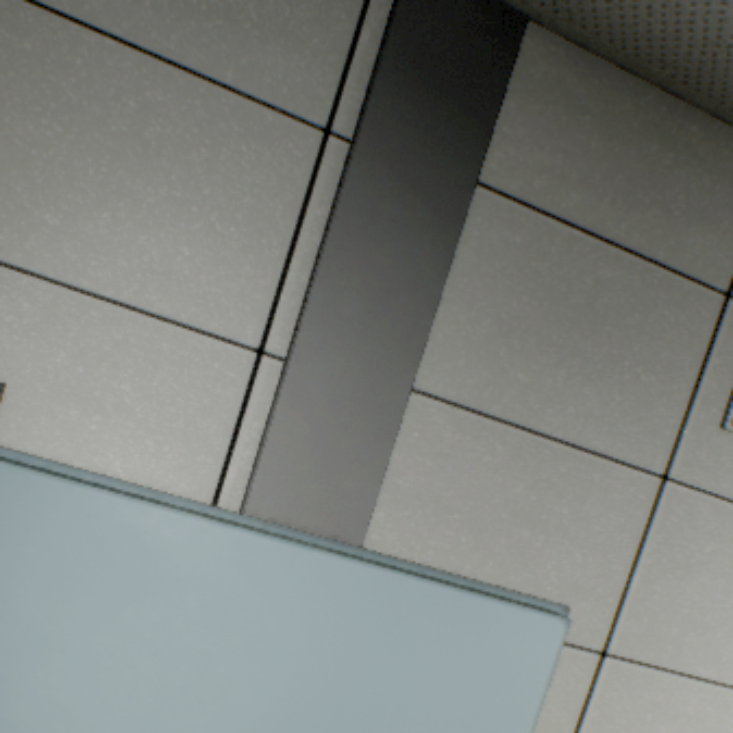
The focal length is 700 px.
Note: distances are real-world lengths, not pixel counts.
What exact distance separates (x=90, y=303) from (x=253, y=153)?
0.47m

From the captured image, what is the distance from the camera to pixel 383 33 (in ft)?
5.43

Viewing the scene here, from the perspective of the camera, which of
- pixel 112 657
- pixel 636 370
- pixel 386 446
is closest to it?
pixel 112 657

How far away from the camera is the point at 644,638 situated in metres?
1.92

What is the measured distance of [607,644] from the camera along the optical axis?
1872mm

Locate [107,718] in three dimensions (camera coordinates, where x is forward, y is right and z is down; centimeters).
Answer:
(124, -51, 70)

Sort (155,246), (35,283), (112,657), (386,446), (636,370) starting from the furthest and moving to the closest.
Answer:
(636,370) → (386,446) → (155,246) → (35,283) → (112,657)

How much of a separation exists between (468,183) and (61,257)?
902 mm

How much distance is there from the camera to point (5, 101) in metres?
1.35

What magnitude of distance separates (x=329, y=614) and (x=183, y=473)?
17.1 inches

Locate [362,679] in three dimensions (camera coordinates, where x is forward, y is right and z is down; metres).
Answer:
(1.41, -0.01, 0.67)

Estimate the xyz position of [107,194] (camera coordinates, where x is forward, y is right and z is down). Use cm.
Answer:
(142, -53, -34)

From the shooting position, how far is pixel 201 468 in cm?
147

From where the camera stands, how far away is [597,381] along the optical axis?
1.86m

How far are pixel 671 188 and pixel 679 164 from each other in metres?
0.06

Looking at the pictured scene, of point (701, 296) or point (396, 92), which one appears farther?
point (701, 296)

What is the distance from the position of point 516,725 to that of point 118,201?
141 cm

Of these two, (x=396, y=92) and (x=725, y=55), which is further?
(x=725, y=55)

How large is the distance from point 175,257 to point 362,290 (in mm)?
411

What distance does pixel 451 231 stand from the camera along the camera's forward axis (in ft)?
5.51

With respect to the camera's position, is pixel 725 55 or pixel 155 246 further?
pixel 725 55

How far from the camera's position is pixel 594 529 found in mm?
1857

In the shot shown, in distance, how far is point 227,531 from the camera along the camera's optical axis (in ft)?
4.38
